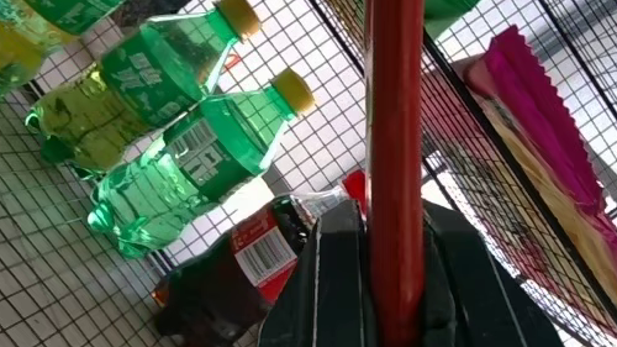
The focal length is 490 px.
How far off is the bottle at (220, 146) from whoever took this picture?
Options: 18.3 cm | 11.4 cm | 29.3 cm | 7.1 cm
29.3 cm
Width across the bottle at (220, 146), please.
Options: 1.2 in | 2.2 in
2.2 in
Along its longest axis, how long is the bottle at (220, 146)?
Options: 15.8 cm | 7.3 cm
15.8 cm
